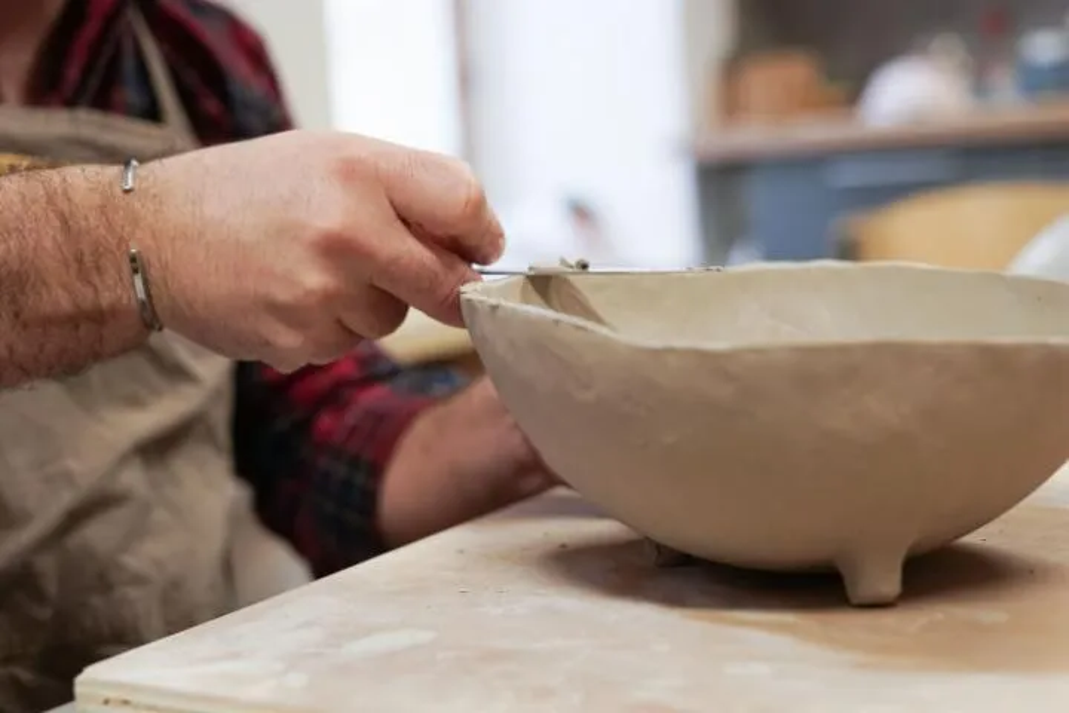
> Width of the clay foot of bowl @ (873, 578) please.
The clay foot of bowl @ (873, 578) has a width of 1.9 centimetres.
> between the clay foot of bowl @ (873, 578) and the pottery trimming tool @ (573, 268) which is further from camera
Looking at the clay foot of bowl @ (873, 578) and the pottery trimming tool @ (573, 268), the one further back is the pottery trimming tool.
> How distant is the pottery trimming tool @ (573, 268) from the clay foot of bowl @ (873, 578)?
The clay foot of bowl @ (873, 578) and the pottery trimming tool @ (573, 268) sit about 19.4 centimetres from each other.
